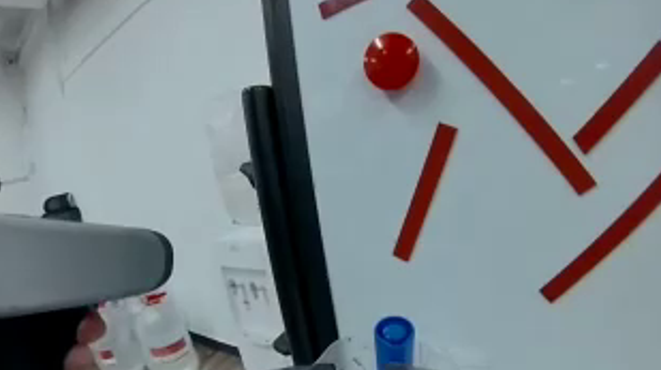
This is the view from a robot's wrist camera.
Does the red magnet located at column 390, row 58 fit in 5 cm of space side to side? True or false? True
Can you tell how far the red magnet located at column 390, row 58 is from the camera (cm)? 15.4 cm from the camera.
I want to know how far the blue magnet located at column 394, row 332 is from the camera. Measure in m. Depth: 0.136 m.
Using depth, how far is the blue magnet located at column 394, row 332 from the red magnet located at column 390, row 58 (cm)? My estimate is 13.1 cm.
